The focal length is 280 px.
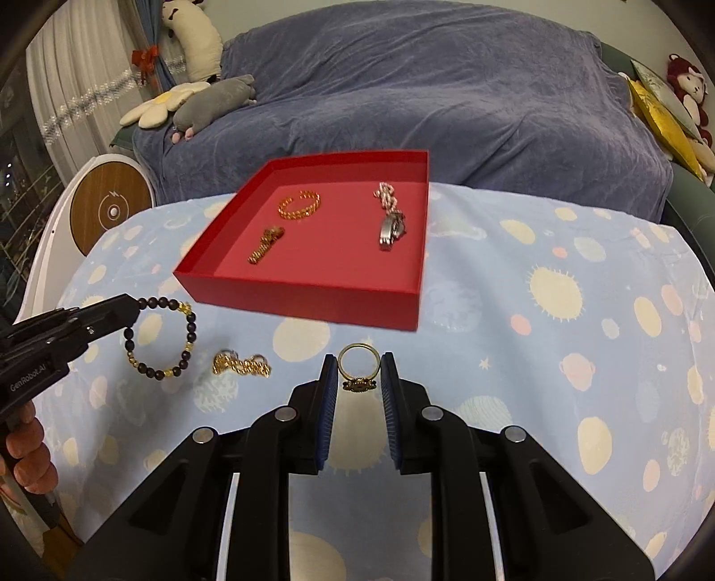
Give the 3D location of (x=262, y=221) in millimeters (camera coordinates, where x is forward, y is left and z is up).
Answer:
(351, 129, 93)

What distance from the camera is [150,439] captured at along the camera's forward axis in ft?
0.554

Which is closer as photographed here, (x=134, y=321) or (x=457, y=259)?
(x=134, y=321)

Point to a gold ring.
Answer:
(359, 366)

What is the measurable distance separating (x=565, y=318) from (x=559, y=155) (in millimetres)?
689

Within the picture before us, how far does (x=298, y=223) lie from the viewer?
1.097ft

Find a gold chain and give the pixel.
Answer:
(241, 364)

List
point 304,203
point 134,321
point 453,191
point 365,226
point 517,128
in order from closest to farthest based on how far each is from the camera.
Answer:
1. point 134,321
2. point 365,226
3. point 453,191
4. point 304,203
5. point 517,128

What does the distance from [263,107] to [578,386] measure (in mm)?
1248

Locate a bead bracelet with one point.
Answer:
(161, 338)

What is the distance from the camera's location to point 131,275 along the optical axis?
0.332m

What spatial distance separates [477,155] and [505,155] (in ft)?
0.276

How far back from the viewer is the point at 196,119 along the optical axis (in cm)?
86.6

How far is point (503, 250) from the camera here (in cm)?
25.6

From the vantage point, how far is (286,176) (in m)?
0.392

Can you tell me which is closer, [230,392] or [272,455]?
[272,455]

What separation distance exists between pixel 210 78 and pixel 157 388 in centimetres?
186.2

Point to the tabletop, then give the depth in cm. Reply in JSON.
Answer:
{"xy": [558, 356], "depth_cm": 17.6}

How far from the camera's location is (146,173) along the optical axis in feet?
2.951

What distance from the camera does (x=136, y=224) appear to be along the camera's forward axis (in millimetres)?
439

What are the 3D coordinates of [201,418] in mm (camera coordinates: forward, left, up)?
(184, 130, -107)
